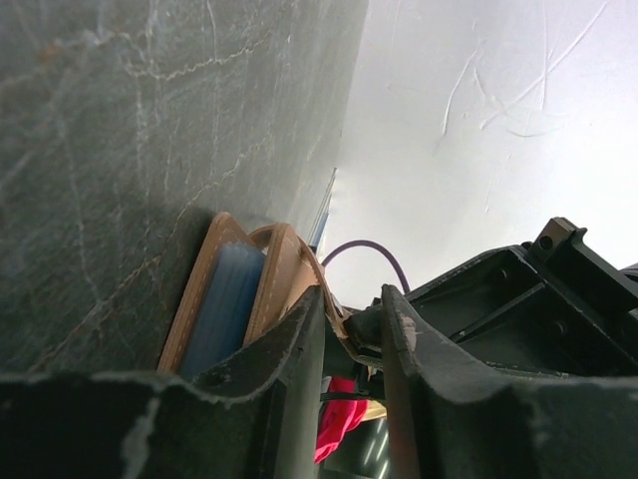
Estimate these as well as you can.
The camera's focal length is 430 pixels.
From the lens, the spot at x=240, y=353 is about 9.0 cm away.
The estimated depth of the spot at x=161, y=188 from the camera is 8.4 cm.
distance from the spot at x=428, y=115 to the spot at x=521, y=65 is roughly 13.0 cm
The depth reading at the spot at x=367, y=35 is 53.9 cm.
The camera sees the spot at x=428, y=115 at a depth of 57.2 cm.
